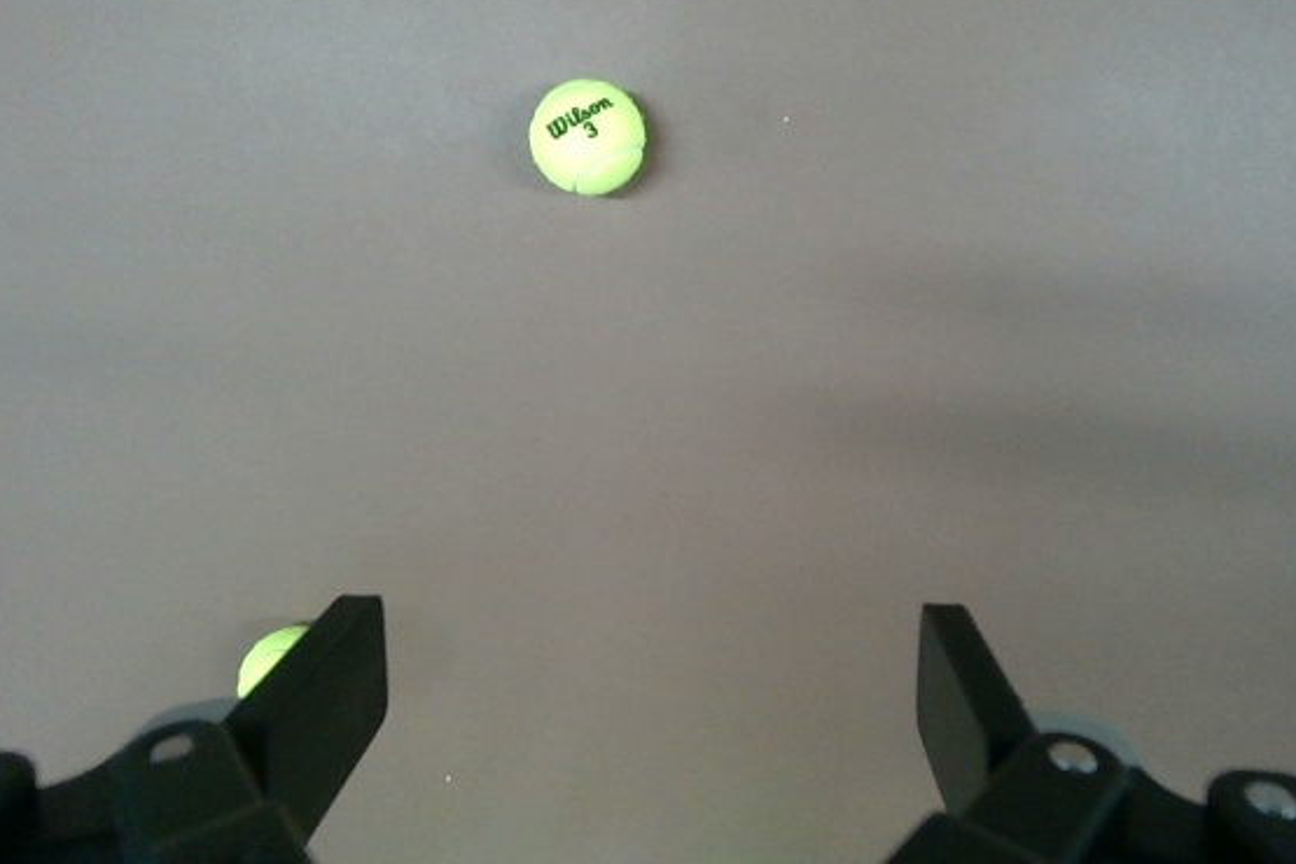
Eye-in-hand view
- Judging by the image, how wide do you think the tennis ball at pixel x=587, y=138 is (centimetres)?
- 6.7 cm
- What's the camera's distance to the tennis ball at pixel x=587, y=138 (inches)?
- 20.5 in
